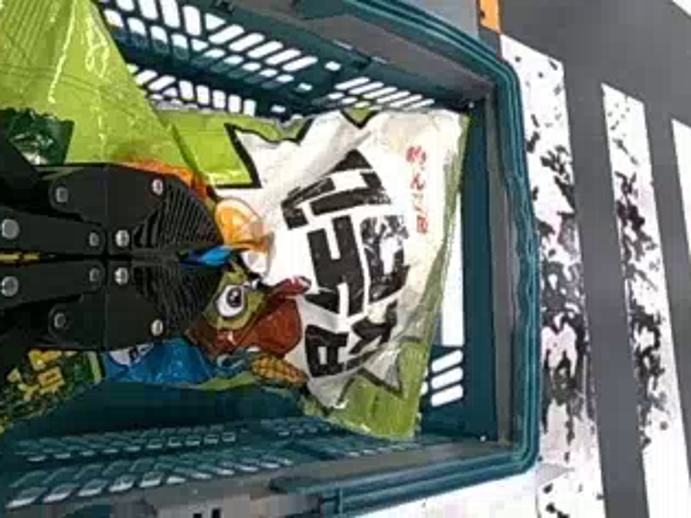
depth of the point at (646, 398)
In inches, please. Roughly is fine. 79 in
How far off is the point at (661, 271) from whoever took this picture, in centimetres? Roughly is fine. 224 cm
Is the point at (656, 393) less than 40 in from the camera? no
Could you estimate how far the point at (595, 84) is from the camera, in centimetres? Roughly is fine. 214 cm
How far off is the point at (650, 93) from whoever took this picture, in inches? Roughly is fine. 96 in
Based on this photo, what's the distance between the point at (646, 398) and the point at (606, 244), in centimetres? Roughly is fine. 70 cm
